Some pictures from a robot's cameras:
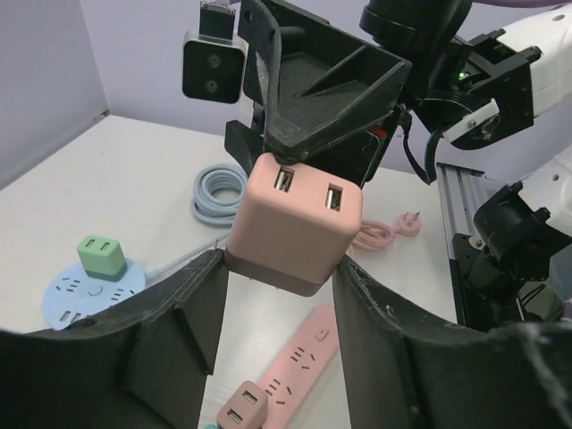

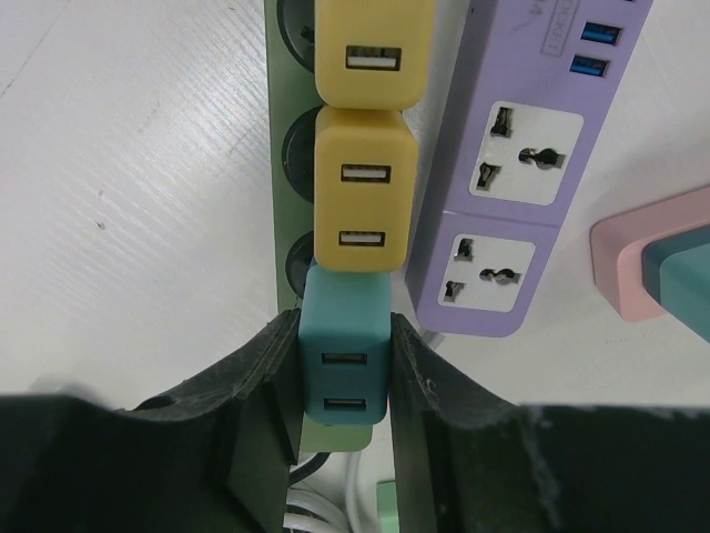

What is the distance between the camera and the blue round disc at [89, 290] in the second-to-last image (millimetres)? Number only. 389
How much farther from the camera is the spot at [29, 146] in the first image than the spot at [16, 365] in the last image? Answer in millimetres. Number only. 397
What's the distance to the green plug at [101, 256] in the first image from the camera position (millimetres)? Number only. 374
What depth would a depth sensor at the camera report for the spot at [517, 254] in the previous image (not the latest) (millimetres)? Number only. 374
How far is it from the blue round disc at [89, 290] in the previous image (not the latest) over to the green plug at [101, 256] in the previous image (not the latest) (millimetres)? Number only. 47
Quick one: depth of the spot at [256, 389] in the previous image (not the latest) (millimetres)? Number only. 285
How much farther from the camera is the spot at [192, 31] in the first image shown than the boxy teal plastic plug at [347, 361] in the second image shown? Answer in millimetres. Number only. 137
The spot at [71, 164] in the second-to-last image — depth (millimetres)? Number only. 608
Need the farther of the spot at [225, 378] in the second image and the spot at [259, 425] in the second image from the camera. spot at [225, 378] in the second image
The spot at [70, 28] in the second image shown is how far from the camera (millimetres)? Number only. 153
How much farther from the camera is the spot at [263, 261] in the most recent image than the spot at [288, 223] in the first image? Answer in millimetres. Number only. 90
